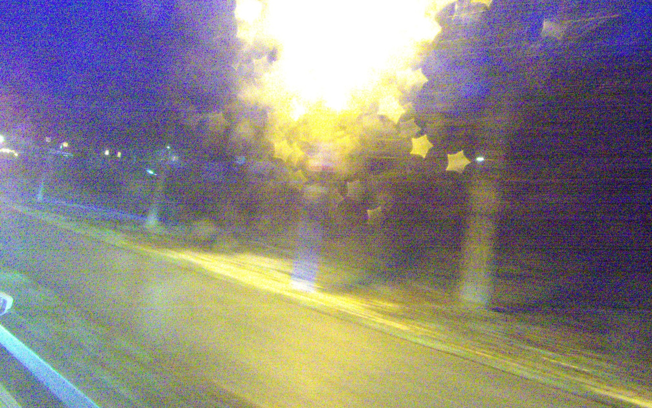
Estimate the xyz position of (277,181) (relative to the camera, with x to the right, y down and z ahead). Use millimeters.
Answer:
(-4821, -2947, 32272)

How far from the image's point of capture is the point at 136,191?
33286mm

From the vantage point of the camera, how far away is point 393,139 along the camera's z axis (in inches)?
277

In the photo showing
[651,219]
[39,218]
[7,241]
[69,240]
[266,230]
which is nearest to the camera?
[7,241]

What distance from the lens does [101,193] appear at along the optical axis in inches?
1364

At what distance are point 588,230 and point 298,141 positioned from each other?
8290mm

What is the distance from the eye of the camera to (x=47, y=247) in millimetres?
6612

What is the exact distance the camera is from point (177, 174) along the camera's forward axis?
36.5 m

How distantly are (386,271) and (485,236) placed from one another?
10.3 ft

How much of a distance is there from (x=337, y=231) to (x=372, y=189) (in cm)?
305

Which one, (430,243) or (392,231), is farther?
(392,231)

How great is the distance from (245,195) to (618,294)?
85.5ft

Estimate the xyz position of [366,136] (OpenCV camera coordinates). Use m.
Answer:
(0.84, -1.57, 7.14)

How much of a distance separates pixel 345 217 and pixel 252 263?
6340mm

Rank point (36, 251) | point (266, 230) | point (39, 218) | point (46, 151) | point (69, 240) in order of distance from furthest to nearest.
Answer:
point (46, 151), point (266, 230), point (39, 218), point (69, 240), point (36, 251)

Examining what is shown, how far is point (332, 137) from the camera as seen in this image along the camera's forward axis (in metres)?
5.95

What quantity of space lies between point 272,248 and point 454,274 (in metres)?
6.31

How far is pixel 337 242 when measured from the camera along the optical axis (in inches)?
470

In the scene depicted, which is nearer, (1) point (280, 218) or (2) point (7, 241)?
(2) point (7, 241)

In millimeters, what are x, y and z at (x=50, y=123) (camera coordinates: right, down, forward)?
(-15272, -4739, 18470)

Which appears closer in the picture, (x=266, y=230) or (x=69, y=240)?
(x=69, y=240)

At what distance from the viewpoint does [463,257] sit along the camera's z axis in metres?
9.49

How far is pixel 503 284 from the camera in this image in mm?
8301
